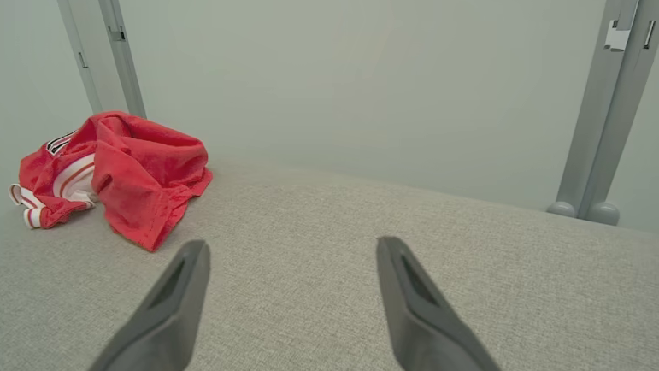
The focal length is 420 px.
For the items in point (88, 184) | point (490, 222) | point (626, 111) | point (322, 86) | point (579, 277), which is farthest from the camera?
point (322, 86)

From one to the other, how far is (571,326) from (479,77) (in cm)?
47.3

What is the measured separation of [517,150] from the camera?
2.243 feet

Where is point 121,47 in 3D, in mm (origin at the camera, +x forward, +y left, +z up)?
(986, 502, 336)

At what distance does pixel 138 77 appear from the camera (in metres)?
1.010

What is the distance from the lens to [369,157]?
0.805 meters

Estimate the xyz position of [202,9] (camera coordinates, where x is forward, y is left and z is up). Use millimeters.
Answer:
(843, 255, 352)

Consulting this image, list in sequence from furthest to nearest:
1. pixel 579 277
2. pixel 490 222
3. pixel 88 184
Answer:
pixel 88 184, pixel 490 222, pixel 579 277

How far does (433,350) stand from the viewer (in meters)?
0.075

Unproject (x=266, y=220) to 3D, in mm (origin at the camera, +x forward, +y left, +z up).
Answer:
(395, 61, -34)

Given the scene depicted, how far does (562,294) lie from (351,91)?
54.2 cm

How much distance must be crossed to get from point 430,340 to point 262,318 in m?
0.220

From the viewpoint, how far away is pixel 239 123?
91.8cm

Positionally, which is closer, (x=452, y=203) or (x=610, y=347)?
(x=610, y=347)

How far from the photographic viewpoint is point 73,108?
0.907m

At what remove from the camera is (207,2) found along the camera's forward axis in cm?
83.3

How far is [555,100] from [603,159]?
0.111m

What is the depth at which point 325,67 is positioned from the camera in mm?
774

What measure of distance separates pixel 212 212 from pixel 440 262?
8.63 inches

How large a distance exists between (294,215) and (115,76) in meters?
0.837

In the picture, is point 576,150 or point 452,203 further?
point 576,150

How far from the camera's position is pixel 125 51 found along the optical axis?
0.990 metres

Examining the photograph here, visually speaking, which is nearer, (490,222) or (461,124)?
(490,222)
